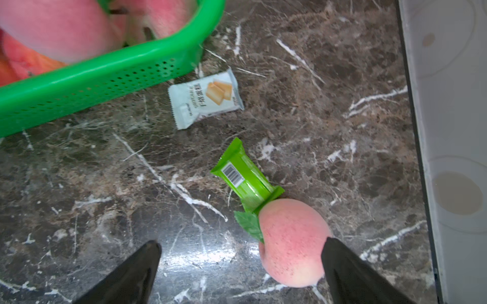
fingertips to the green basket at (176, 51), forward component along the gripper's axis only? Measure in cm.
8.1
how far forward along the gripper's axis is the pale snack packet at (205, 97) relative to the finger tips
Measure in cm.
14.9
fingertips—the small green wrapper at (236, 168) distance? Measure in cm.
11.1
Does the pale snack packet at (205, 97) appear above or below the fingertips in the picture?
above
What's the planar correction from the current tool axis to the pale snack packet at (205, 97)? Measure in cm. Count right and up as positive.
-4.7, 4.9
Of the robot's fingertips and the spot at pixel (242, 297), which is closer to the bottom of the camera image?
the spot at pixel (242, 297)
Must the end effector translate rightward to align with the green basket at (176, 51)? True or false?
false
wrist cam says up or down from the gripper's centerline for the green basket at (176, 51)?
up
